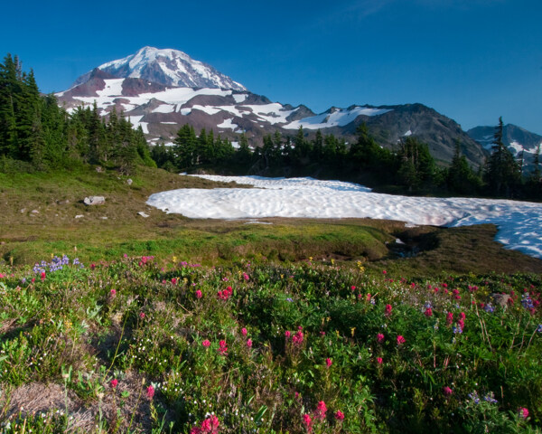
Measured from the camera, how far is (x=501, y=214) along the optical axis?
26094 mm

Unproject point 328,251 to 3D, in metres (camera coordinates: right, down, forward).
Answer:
(3.85, 2.34, 18.75)

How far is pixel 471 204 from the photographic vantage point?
1227 inches

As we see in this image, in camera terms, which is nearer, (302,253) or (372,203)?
(302,253)

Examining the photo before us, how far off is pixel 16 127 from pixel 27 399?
181ft

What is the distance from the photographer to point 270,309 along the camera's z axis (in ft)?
15.8

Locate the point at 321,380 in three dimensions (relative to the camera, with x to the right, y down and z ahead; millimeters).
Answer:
(592, 1924, 3295)

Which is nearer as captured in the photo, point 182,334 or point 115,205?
point 182,334

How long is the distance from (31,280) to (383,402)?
19.8 feet

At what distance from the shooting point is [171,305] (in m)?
4.57

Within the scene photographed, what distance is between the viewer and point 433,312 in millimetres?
4781

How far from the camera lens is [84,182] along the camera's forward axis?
1606 inches

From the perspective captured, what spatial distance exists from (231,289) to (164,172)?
58663 mm

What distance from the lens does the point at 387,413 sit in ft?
10.2

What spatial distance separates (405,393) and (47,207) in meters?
34.8

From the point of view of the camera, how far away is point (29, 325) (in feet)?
12.0

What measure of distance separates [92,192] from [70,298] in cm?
3792

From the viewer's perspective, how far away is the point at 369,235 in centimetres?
2148

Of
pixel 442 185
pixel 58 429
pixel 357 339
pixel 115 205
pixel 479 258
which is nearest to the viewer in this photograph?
pixel 58 429

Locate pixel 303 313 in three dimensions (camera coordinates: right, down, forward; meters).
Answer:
(0.53, 1.59, 4.61)

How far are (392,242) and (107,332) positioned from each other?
21944mm

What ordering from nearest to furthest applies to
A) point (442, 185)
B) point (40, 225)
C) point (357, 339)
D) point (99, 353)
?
point (99, 353) → point (357, 339) → point (40, 225) → point (442, 185)

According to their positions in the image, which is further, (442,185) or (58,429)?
(442,185)
